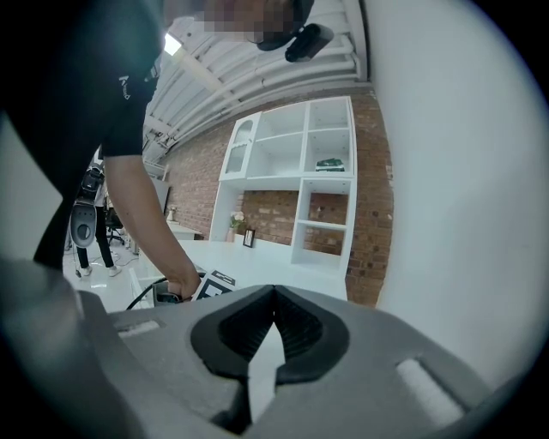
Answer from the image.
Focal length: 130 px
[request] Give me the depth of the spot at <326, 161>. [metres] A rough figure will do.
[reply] 0.74 metres
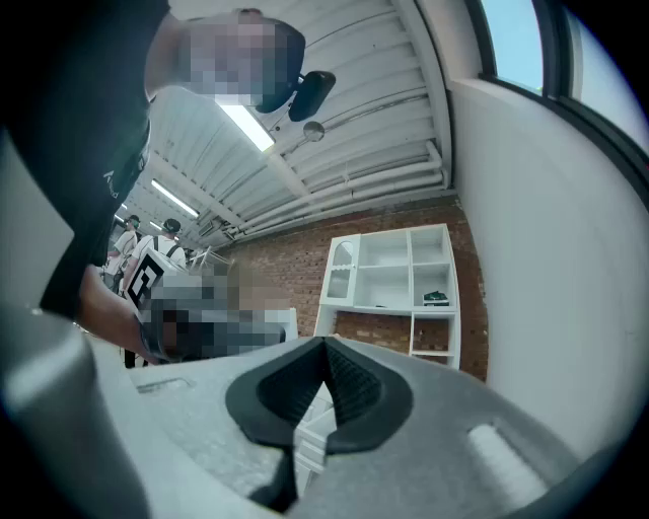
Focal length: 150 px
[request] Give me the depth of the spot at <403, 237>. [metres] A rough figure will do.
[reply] 1.36 metres
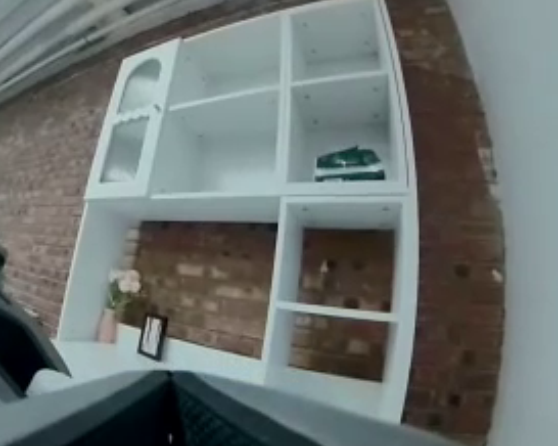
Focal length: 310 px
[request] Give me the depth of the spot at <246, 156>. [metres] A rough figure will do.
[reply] 1.23 metres
